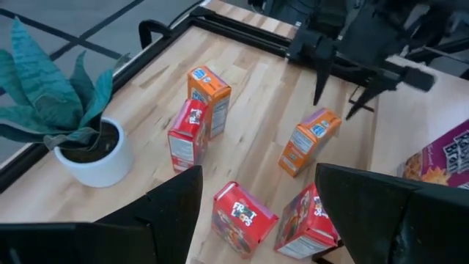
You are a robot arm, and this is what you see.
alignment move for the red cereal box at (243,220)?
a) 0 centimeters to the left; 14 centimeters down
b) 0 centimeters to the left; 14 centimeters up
a) 0 centimeters to the left; 14 centimeters down
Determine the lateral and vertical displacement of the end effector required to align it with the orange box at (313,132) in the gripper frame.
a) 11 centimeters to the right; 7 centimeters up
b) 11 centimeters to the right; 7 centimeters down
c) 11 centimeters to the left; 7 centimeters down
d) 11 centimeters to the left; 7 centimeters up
b) 11 centimeters to the right; 7 centimeters down
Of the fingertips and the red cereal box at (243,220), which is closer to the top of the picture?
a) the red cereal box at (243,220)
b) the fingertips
b) the fingertips
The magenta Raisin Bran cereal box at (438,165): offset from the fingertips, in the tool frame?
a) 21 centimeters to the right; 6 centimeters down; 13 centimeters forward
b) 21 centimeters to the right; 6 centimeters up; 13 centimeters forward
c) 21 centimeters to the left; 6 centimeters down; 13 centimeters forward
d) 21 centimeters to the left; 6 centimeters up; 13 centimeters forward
a) 21 centimeters to the right; 6 centimeters down; 13 centimeters forward
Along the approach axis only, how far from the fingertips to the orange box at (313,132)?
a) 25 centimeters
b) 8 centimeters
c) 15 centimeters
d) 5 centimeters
a) 25 centimeters
